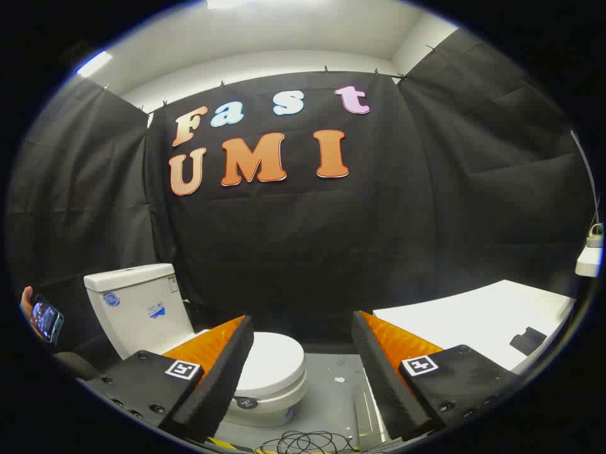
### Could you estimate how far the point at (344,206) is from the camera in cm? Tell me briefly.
110.3 centimetres from the camera.

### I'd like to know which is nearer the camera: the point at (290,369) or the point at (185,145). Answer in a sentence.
The point at (290,369) is closer to the camera.

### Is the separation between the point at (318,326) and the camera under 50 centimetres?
no

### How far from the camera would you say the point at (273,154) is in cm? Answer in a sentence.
I'd say 112.4 centimetres.

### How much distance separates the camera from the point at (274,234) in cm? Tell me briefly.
Maybe 118.7 centimetres.

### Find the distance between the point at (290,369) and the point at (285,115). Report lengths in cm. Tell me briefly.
Roughly 145.2 centimetres in a straight line.

